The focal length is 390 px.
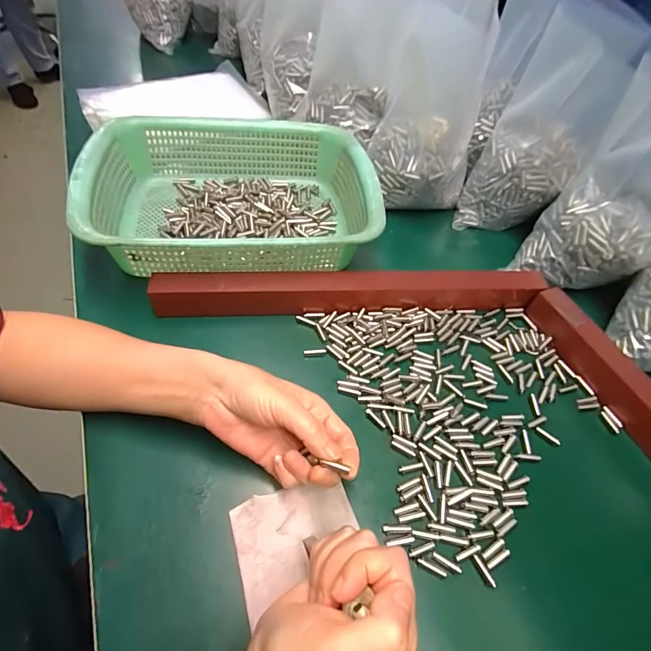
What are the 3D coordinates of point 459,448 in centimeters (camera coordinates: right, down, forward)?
(11.3, 10.4, 32.7)

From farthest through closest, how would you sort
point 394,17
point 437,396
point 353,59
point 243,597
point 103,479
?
point 353,59
point 394,17
point 437,396
point 103,479
point 243,597

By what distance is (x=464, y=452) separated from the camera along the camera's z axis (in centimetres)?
32.5

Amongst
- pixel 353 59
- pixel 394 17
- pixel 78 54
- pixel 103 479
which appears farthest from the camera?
pixel 78 54

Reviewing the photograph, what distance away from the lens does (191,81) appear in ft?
2.069

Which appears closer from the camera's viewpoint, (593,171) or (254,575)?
(254,575)

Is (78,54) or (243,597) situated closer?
(243,597)

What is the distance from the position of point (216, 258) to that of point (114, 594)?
30.3 centimetres

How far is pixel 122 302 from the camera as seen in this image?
0.413 metres

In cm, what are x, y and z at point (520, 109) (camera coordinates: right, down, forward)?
(22.1, -24.5, 43.8)

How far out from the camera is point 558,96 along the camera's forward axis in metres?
0.400

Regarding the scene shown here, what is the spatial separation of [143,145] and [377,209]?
0.970 feet

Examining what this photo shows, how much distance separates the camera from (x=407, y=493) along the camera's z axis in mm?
301

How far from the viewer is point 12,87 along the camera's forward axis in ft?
6.173

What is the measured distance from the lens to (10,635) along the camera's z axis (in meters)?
0.177

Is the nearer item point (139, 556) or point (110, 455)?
point (139, 556)

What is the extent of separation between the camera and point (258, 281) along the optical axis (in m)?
0.374

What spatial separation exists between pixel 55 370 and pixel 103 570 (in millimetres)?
143

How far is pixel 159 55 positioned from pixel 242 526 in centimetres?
84.9

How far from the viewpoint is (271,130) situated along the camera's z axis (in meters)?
0.479

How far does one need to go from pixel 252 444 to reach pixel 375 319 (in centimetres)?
18.2

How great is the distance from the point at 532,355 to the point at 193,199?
0.421 m

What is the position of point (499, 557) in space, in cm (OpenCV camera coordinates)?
(12.6, 16.7, 27.8)
